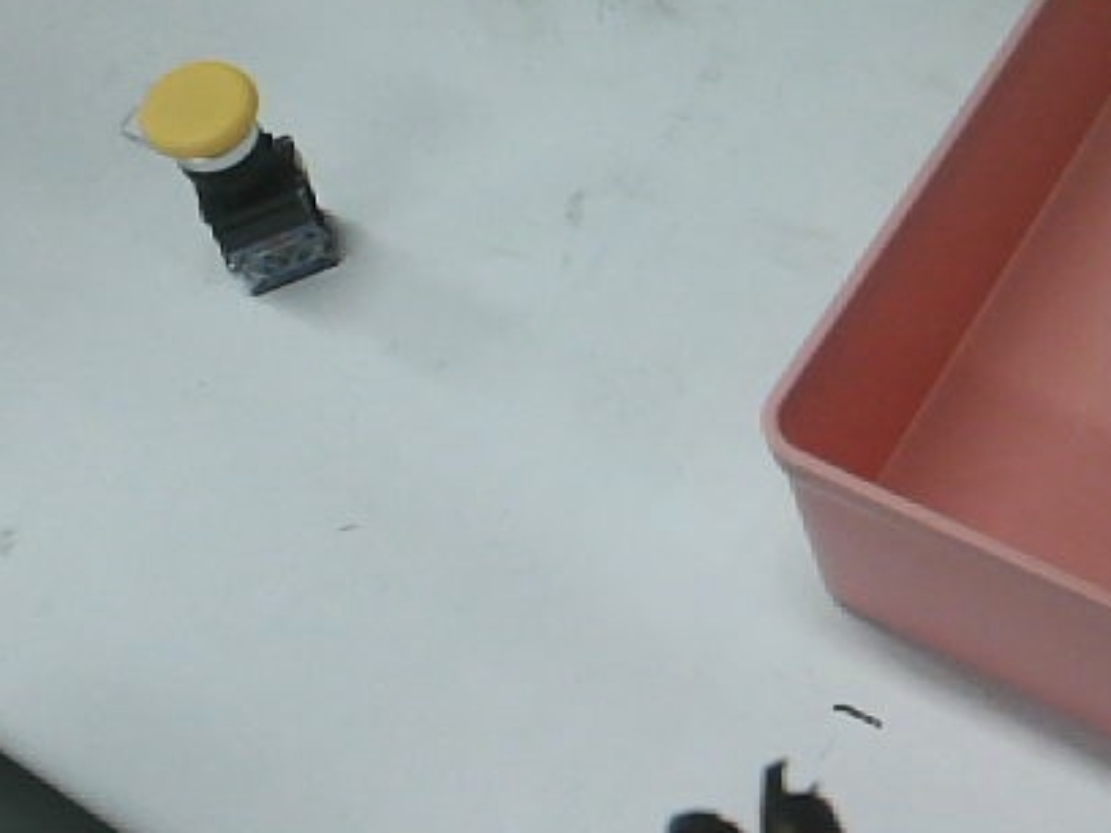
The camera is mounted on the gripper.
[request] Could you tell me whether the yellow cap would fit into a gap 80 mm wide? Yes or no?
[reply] Yes.
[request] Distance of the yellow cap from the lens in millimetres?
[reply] About 421 mm.
